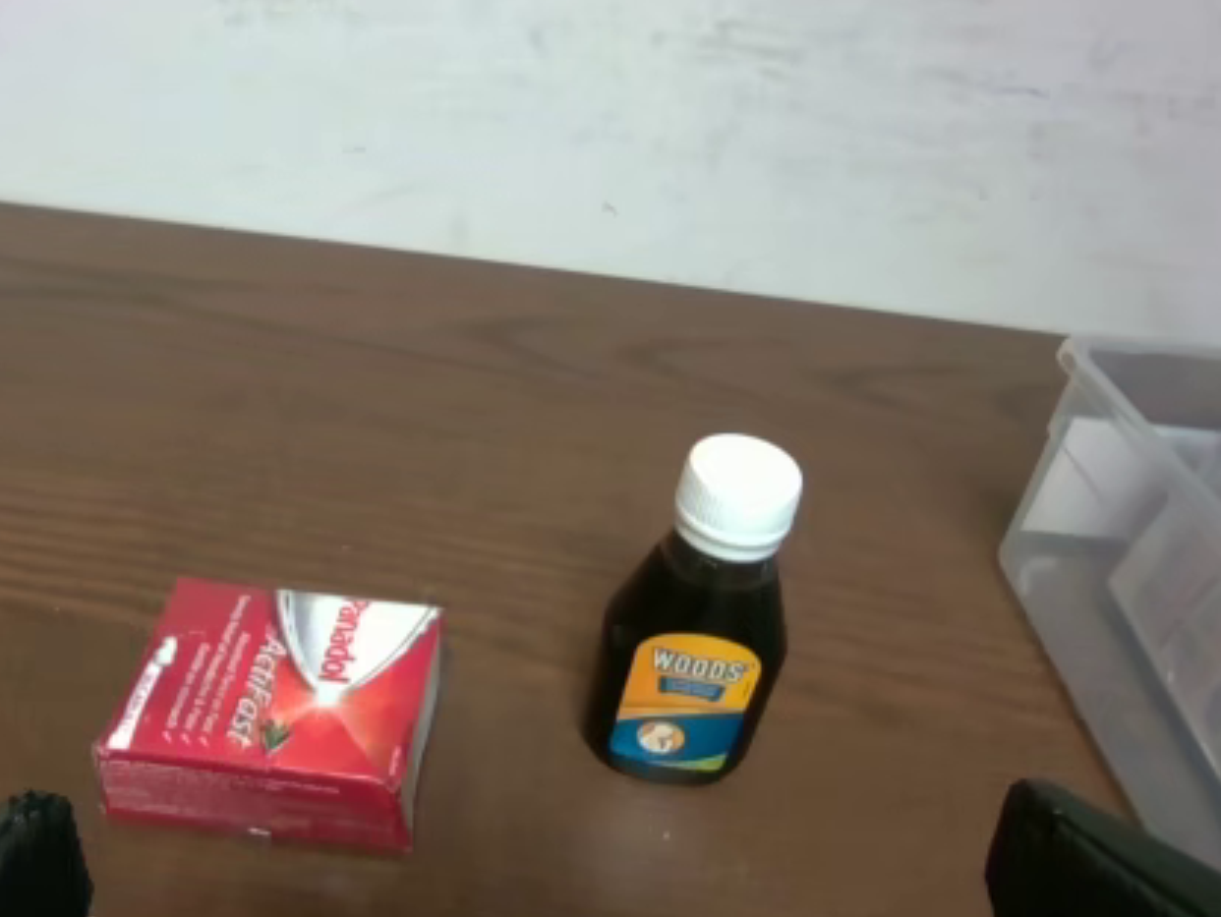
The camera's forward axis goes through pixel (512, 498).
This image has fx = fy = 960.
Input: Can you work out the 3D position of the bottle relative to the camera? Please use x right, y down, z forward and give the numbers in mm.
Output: (49, 40, 262)
